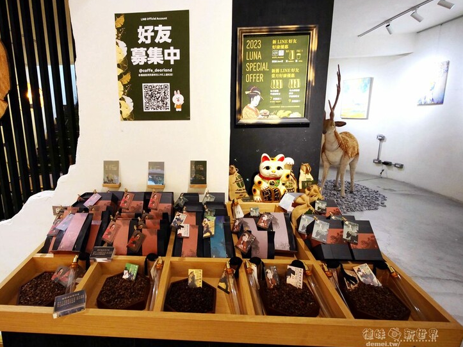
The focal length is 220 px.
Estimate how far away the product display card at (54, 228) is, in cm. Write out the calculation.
Endpoints: (60, 218), (51, 236)
Actual span ≈ 9.9 cm
Apparent span = √((60 - 51)² + (236 - 218)²) = 20 px
Depth = focal length · actual span / apparent span = 220 · 9.9 / 20 = 108.9 cm
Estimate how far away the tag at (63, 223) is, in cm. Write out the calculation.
Endpoints: (71, 213), (59, 230)
Actual span ≈ 9.9 cm
Apparent span = √((71 - 59)² + (230 - 213)²) = 21 px
Depth = focal length · actual span / apparent span = 220 · 9.9 / 21 = 103.7 cm
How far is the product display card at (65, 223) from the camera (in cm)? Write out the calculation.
Endpoints: (71, 213), (60, 230)
Actual span ≈ 9.9 cm
Apparent span = √((71 - 60)² + (230 - 213)²) = 20 px
Depth = focal length · actual span / apparent span = 220 · 9.9 / 20 = 108.9 cm
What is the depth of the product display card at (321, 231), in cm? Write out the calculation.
Endpoints: (323, 220), (318, 241)
Actual span ≈ 9.0 cm
Apparent span = √((323 - 318)² + (241 - 220)²) = 22 px
Depth = focal length · actual span / apparent span = 220 · 9.0 / 22 = 90.0 cm
